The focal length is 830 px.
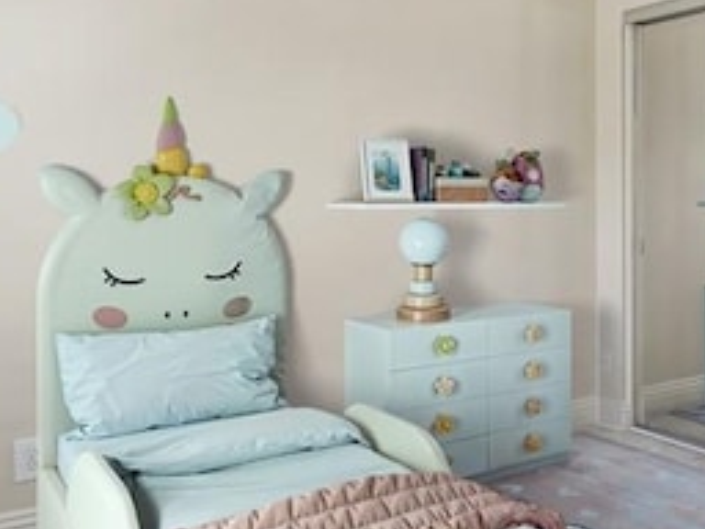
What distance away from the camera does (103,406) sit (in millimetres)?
2662

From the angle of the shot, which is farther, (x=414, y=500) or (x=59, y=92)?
(x=59, y=92)

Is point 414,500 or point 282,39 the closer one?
point 414,500

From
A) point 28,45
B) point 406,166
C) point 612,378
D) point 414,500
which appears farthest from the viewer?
point 612,378

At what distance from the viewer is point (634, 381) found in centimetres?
400

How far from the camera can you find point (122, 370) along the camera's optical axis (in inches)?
107

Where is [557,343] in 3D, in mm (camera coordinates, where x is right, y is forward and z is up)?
(909, 3572, -345)

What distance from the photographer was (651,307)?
3962 mm

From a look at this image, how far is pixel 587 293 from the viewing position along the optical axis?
13.4 ft

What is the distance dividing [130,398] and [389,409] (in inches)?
39.1

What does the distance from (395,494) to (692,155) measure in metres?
2.49

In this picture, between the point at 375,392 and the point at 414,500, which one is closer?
the point at 414,500

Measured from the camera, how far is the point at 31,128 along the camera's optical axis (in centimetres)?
289

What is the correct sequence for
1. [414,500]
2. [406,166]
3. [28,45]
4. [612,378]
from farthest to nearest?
[612,378]
[406,166]
[28,45]
[414,500]

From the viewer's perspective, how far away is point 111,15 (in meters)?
2.97

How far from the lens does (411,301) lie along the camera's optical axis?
3444 millimetres

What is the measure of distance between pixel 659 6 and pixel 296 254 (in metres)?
2.07

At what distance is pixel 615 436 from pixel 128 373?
7.69 ft

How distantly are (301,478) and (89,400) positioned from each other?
2.48 ft

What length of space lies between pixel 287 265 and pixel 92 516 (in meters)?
1.34

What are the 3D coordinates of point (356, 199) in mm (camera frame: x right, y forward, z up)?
(36, 3438, 268)

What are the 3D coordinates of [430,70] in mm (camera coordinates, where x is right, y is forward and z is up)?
(355, 3606, 854)

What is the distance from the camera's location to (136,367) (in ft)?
8.96
